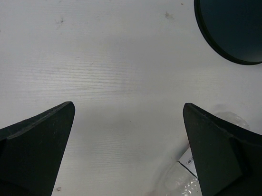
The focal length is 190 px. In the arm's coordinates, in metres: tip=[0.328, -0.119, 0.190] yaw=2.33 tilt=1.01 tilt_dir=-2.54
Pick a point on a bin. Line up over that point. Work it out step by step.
Bin: pixel (247, 16)
Spot straight below the gripper: (108, 105)
Offset right in the image ≈ 0.191 m
Offset up in the image ≈ 0.132 m
Image right, in the arm's axes = (cos(yaw), sin(yaw)) = (cos(2.33), sin(2.33)) = (-0.688, 0.725)
Image up, in the arm's axes = (-sin(yaw), cos(yaw)) = (-0.725, -0.688)
Move = offset right × image right + offset up × image up = 0.191 × (-0.688, 0.725) + 0.132 × (-0.725, -0.688) = (-0.227, 0.048) m
New position = tip + move = (0.328, -0.119) + (-0.227, 0.048) = (0.101, -0.071) m
Length of the move = √((-0.227)² + 0.048²) = 0.232 m
Already lined up (within 0.02 m)? 0.232 ≥ 0.02, so no
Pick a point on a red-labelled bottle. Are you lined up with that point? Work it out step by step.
Red-labelled bottle: pixel (189, 172)
Spot straight below the gripper: (108, 105)
Offset right in the image ≈ 0.122 m
Offset up in the image ≈ -0.104 m
Image right, in the arm's axes = (cos(yaw), sin(yaw)) = (cos(2.33), sin(2.33)) = (-0.688, 0.725)
Image up, in the arm's axes = (-sin(yaw), cos(yaw)) = (-0.725, -0.688)
Move = offset right × image right + offset up × image up = 0.122 × (-0.688, 0.725) + (-0.104) × (-0.725, -0.688) = (-0.009, 0.160) m
New position = tip + move = (0.328, -0.119) + (-0.009, 0.160) = (0.319, 0.041) m
Length of the move = √((-0.009)² + 0.160²) = 0.160 m
Lined up (within 0.02 m)? 0.160 ≥ 0.02, so no
